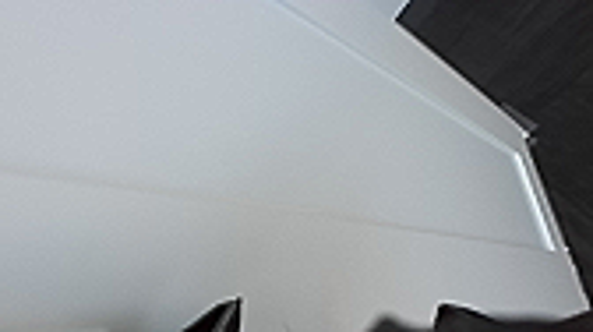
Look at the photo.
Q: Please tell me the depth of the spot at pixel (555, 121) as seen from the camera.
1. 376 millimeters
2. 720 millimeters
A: 2
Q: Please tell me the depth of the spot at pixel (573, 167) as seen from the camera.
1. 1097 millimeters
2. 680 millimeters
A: 2
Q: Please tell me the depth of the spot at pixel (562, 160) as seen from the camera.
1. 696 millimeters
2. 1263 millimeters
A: 1
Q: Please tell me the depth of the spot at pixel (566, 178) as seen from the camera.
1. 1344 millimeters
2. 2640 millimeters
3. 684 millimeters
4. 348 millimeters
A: 3
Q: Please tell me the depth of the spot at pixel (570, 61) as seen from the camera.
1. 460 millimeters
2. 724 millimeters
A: 2
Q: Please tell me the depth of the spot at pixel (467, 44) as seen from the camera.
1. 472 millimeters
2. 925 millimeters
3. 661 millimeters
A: 2
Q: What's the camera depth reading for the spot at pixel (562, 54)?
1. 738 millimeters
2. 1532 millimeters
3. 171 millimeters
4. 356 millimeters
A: 1
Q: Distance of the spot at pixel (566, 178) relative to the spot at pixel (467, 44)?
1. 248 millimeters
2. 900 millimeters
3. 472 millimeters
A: 3
